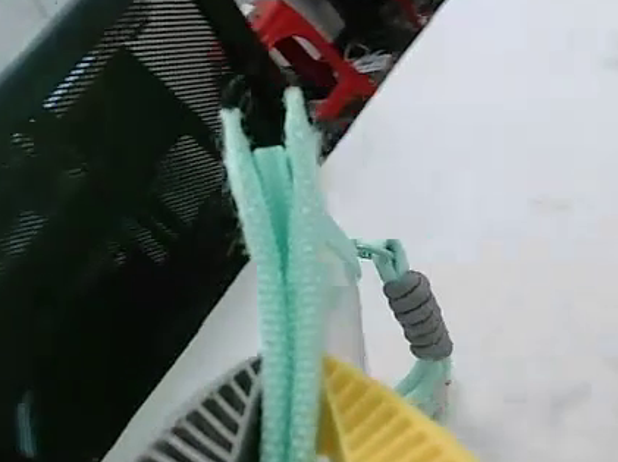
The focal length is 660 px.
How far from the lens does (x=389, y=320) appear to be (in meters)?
0.352

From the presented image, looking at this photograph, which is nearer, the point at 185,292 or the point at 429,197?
the point at 429,197

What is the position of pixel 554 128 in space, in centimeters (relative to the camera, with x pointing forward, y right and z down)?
(36.6, 13.6, -5.7)

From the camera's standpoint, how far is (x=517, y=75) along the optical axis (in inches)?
16.58

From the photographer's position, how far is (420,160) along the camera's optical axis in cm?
42.3

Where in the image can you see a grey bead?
(417, 317)

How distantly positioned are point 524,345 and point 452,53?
0.274 m

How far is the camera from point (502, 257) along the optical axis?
1.063 ft

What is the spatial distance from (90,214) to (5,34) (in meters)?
1.544

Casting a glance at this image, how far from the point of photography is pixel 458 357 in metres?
0.300

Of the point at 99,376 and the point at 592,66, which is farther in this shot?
the point at 99,376

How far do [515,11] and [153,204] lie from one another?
331mm

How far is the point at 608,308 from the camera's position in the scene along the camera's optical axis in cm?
26.9

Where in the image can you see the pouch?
[285, 292]

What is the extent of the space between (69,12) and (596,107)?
373 millimetres

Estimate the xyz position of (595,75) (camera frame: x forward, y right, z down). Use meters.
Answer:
(0.375, 0.163, -0.088)

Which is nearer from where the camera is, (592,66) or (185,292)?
(592,66)

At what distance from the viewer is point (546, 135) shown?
1.199 feet

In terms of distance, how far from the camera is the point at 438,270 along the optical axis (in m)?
0.347
